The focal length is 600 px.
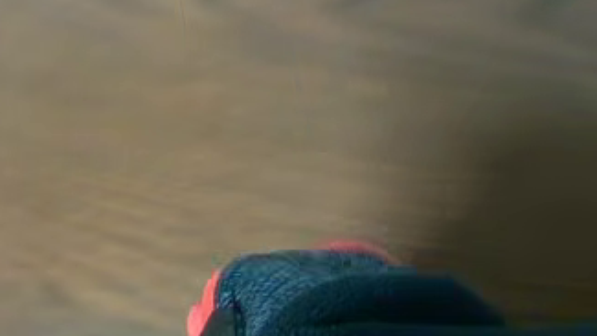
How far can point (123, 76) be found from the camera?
1.378 feet

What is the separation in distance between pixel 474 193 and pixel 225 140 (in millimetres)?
162

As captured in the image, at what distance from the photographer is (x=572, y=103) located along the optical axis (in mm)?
385

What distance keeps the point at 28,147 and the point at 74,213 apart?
6.4 centimetres

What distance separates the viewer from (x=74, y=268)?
0.376 meters

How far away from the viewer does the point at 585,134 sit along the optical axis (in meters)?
0.377

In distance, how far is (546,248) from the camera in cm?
35.7

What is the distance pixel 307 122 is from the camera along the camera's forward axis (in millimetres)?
396

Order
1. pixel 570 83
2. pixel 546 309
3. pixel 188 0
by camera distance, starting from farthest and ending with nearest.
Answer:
1. pixel 188 0
2. pixel 570 83
3. pixel 546 309

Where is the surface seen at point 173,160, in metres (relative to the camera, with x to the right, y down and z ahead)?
(-0.084, -0.005, 0.395)

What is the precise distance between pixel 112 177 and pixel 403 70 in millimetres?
208

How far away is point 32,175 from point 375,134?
235mm

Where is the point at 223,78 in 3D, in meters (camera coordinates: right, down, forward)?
(-0.053, -0.063, 0.412)

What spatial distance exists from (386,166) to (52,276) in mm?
224

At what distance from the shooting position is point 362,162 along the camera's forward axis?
384 mm

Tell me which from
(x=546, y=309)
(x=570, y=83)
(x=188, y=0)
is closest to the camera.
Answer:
(x=546, y=309)

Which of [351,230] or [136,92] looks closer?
[351,230]

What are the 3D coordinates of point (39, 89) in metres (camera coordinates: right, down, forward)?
(-0.190, -0.058, 0.423)

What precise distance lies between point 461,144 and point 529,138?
4.2cm

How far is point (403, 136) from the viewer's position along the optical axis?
0.388 meters

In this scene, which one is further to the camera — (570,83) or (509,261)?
(570,83)

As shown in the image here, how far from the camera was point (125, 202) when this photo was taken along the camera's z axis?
1.275 ft
